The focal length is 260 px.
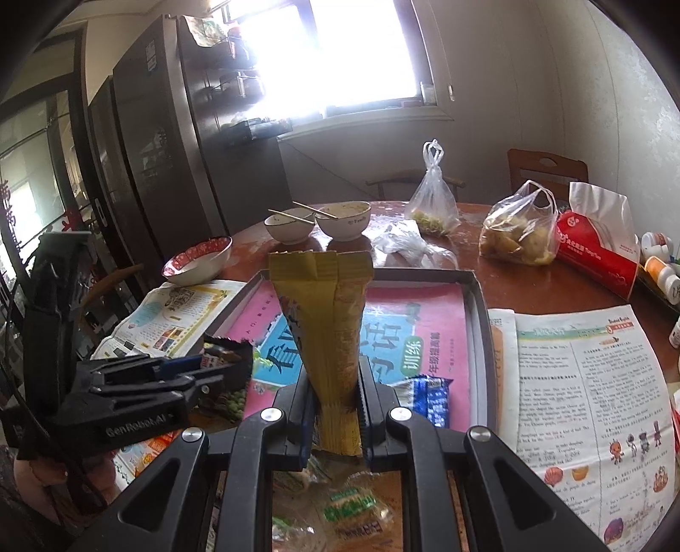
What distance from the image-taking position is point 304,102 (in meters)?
1.121

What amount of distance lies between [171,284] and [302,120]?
1.158 m

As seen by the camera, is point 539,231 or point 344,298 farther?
point 539,231

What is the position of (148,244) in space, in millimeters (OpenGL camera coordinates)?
(-1008, 282, -1105)

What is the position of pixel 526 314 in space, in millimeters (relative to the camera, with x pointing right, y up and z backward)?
(235, -21, -262)

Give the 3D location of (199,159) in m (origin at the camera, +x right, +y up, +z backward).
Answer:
(-0.517, 0.514, -0.778)

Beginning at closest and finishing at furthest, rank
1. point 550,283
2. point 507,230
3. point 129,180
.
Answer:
point 550,283 < point 507,230 < point 129,180

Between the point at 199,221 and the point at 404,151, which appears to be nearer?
the point at 199,221

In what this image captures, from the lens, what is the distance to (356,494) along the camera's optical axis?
130 mm

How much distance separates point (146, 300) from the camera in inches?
18.59

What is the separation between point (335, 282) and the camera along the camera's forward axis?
0.228 ft

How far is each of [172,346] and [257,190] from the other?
3.224 ft

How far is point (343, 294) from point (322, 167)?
1.392 m

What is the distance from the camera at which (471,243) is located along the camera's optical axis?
1.399ft

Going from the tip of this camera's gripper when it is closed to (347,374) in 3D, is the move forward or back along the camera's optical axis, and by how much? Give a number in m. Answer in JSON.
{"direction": "back", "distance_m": 0.041}

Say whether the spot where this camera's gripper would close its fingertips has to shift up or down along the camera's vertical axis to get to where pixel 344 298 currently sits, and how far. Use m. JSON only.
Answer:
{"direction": "up", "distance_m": 0.036}

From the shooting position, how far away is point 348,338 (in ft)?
0.264

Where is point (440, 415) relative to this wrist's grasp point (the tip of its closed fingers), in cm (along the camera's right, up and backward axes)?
(7.3, -4.8, -3.4)

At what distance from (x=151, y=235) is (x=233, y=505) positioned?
4.630ft

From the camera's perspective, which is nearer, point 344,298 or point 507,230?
point 344,298

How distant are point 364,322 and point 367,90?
1308mm

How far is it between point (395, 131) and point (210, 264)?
109.1cm

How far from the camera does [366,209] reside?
1.721 ft

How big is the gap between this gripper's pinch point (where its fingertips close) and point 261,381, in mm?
153

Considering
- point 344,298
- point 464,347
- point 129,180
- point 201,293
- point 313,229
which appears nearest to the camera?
point 344,298

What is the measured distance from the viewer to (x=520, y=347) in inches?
8.89

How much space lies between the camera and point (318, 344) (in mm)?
80
